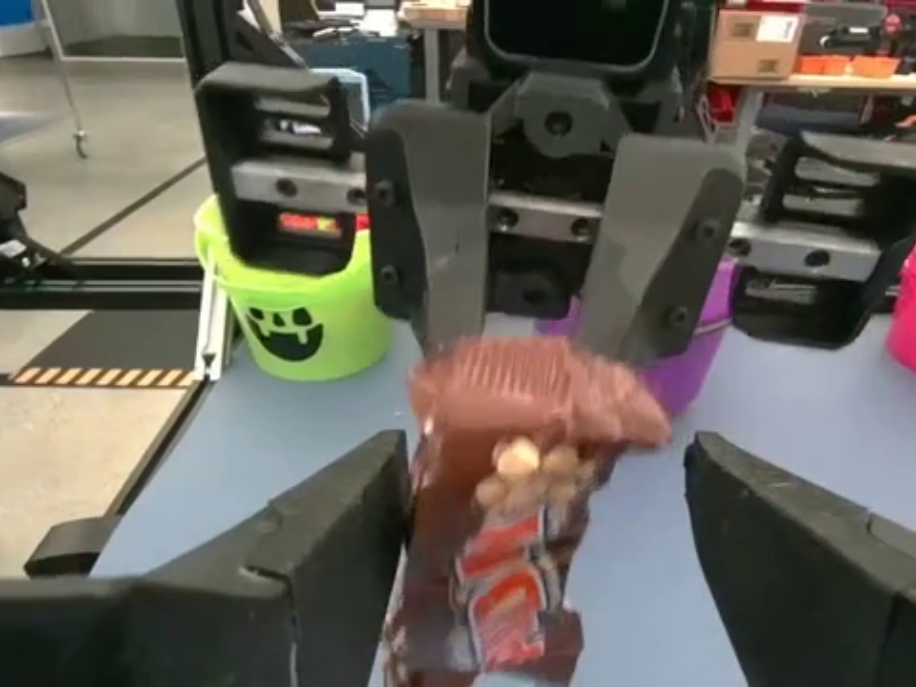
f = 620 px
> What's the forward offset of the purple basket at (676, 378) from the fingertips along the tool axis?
25.9 centimetres
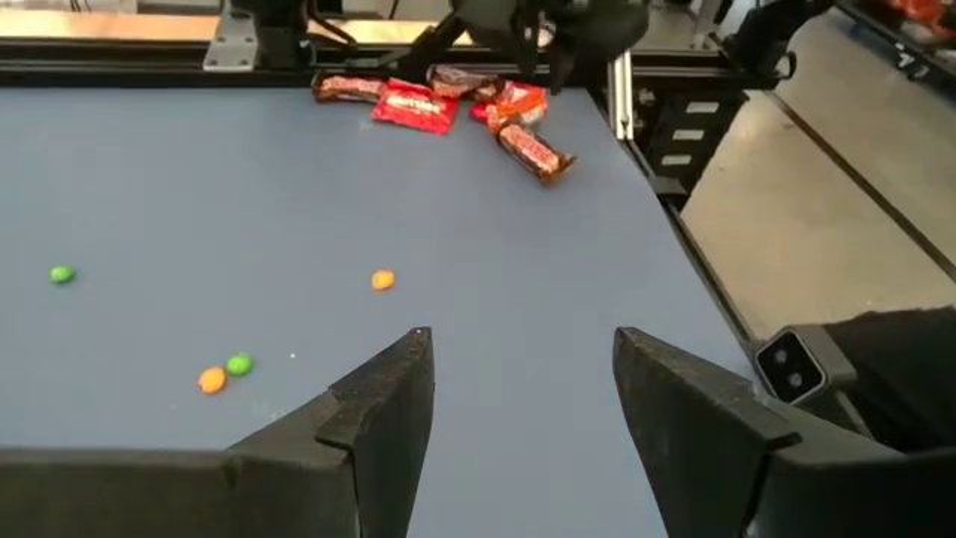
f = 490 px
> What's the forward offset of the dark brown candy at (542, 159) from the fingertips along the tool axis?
38.2 centimetres
